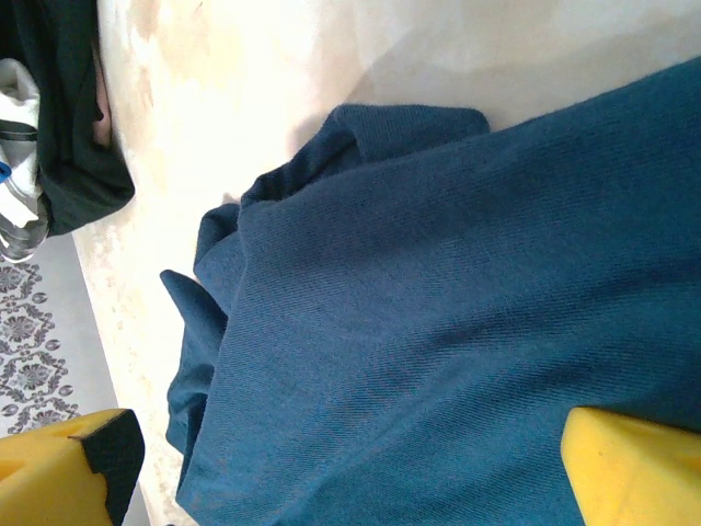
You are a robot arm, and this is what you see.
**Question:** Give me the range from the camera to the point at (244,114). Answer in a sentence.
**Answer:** It's roughly 16.5 cm from the lens.

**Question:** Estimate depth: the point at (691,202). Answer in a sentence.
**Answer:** I'd estimate 6.6 cm.

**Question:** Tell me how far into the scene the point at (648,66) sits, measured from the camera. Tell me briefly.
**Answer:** Maybe 7.1 cm.

